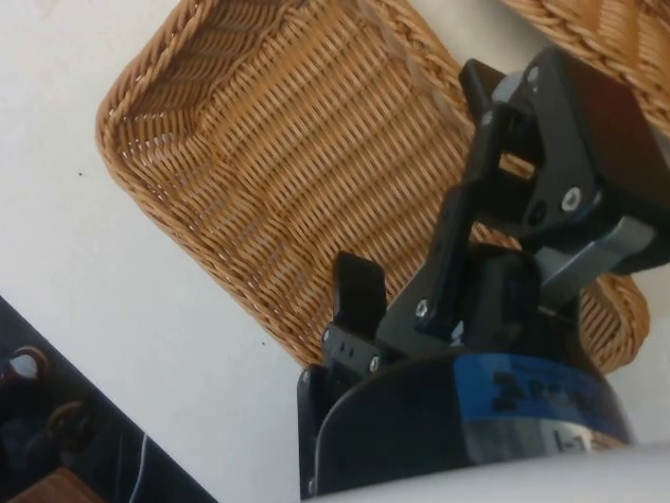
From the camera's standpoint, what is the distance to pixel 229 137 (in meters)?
0.415

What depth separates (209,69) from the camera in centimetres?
38.0

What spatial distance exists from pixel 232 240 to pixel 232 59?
11.0 cm

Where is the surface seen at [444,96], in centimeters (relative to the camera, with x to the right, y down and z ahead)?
(5.3, -7.5, 31.2)

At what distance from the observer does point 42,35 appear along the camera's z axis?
43.3 cm

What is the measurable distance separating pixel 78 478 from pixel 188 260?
1.367 ft

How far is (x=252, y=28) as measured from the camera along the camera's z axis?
0.368m

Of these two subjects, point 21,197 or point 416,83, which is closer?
point 416,83

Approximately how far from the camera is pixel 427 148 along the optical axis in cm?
38.3

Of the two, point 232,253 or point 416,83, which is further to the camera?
point 232,253

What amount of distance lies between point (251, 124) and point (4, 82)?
190mm

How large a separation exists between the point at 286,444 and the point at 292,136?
0.280m

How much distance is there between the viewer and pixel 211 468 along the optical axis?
59.6 cm

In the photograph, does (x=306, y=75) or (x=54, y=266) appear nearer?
(x=306, y=75)

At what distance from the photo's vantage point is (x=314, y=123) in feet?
1.299

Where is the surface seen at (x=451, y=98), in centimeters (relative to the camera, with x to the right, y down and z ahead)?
(5.6, -7.3, 31.1)

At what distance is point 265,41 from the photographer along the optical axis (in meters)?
0.381

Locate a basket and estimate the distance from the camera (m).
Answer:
(262, 157), 0.416 m
